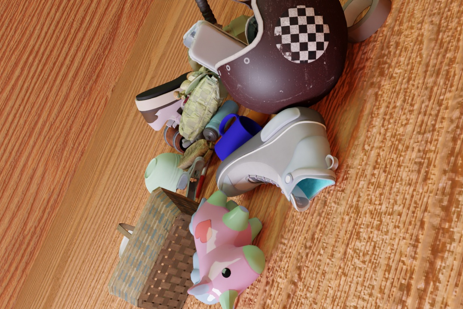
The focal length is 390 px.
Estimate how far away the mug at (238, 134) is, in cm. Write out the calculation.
Edge pixels: (217, 155), (257, 123)
Physical size ≈ 10.8 cm
Size in the image = √((257 − 217)² + (155 − 123)²) = 51 px
Depth = focal length × physical size ÷ size in the image = 390 × 10.8 ÷ 51 = 82.6 cm
